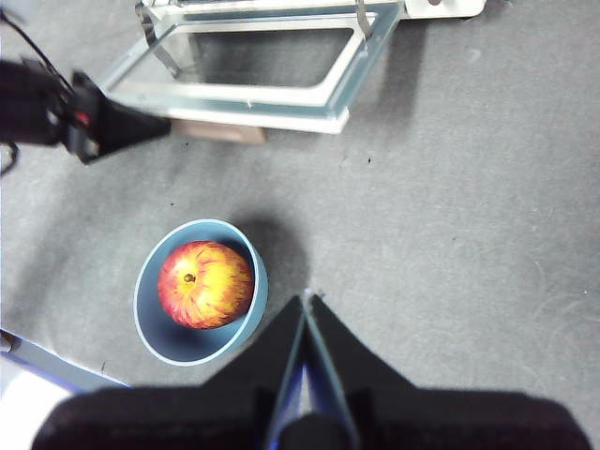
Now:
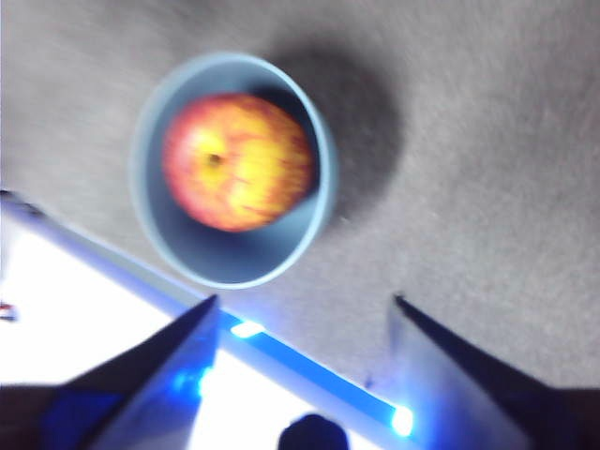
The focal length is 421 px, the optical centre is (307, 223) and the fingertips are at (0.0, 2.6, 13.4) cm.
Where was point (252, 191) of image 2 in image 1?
[213, 293]
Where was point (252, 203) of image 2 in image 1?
[212, 301]
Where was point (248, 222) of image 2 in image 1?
[209, 317]
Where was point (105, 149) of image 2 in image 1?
[105, 295]
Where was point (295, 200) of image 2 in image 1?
[239, 304]
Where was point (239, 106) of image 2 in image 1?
[207, 245]
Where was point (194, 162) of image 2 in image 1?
[177, 280]
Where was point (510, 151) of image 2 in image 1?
[368, 269]
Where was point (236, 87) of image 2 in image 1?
[206, 238]
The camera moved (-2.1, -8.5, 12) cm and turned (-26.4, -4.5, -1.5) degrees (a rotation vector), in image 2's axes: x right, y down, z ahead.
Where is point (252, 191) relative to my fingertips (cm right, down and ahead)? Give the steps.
Match in image 1: (213, 293)
Lens distortion: small
Without the rotation = (213, 293) rotated by (26.4, 4.5, 1.5) degrees = (246, 93)
Parallax in y = 93 - 191 = -98 px
Pixels from centre = 93 - 223 = -130 px
Depth = (focal length · move down - pixels from centre · move ahead) / parallax = (421 · (-8.5) - (-130) · 12) / (-98) = (-3578.5 - (-1560)) / (-98) = -2018.5 / (-98) = 20.6 cm
Right of the camera = (x - centre x) · depth / focal length = (252 - 307) · 20.6 / 421 = -2.7 cm
Down from the camera = (y - centre y) · depth / focal length = (191 - 223) · 20.6 / 421 = -1.6 cm
From the fingertips = (right, down, depth) - fingertips = (-2.7, -1.6, 20.6) - (0.0, 2.6, 13.4) = (-2.7, -4.2, 7.2) cm
If I closed now, would that point be between the fingertips? no
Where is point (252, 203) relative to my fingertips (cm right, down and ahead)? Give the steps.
Match in image 1: (212, 301)
Lens distortion: small
Without the rotation = (212, 301) rotated by (26.4, 4.5, 1.5) degrees = (246, 101)
Parallax in y = 101 - 203 = -102 px
Pixels from centre = 101 - 223 = -122 px
Depth = (focal length · move down - pixels from centre · move ahead) / parallax = (421 · (-8.5) - (-122) · 12) / (-102) = (-3578.5 - (-1464)) / (-102) = -2114.5 / (-102) = 20.7 cm
Right of the camera = (x - centre x) · depth / focal length = (252 - 307) · 20.7 / 421 = -2.7 cm
Down from the camera = (y - centre y) · depth / focal length = (203 - 223) · 20.7 / 421 = -1.0 cm
From the fingertips = (right, down, depth) - fingertips = (-2.7, -1.0, 20.7) - (0.0, 2.6, 13.4) = (-2.7, -3.6, 7.3) cm
If I closed now, would that point be between the fingertips? no
